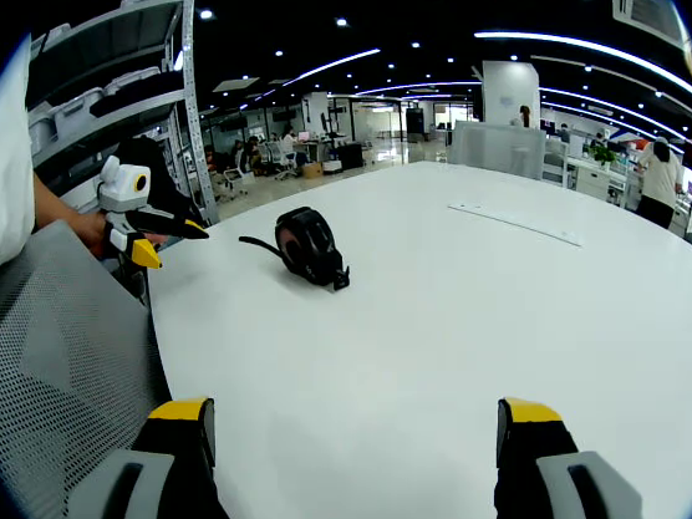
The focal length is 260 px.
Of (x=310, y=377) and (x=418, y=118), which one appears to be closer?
(x=310, y=377)

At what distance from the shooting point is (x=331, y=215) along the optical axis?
1.802 feet

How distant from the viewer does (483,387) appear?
0.554ft

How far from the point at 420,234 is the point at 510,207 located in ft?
0.959

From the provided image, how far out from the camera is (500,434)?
0.247ft

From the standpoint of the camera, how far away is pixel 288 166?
16.169 feet

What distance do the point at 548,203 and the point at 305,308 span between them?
679 mm

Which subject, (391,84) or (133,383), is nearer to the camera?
(133,383)

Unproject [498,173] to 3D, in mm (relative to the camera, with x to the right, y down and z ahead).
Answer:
(591, -346, 872)

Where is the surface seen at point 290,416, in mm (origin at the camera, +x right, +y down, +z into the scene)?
(-42, 116, 169)

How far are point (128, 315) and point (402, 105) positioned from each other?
6525 millimetres

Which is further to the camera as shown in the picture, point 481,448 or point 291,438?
point 291,438

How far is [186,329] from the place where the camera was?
0.880 ft

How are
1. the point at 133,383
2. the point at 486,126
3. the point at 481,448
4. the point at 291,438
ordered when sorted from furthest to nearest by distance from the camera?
the point at 486,126 → the point at 133,383 → the point at 291,438 → the point at 481,448

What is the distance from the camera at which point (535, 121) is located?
3.707 meters

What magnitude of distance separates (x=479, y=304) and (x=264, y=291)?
257 millimetres

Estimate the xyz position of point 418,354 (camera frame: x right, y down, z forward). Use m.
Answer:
(0.063, 0.081, 0.211)

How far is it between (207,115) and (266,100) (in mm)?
1467

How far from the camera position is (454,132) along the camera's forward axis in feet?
3.574

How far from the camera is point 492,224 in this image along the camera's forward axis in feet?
1.442

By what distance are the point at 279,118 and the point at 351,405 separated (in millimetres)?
6590

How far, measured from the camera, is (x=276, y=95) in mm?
5281

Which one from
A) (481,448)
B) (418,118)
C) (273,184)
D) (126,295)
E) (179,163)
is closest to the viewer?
(481,448)
